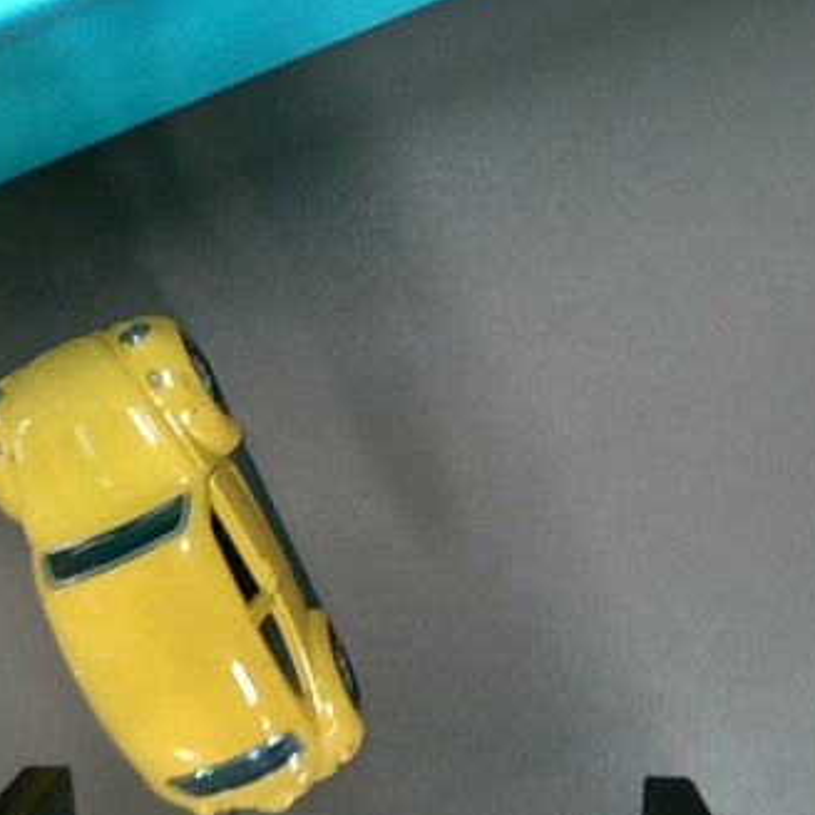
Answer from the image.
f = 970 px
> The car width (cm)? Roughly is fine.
5
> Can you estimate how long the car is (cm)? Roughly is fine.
10
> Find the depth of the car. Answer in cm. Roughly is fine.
17
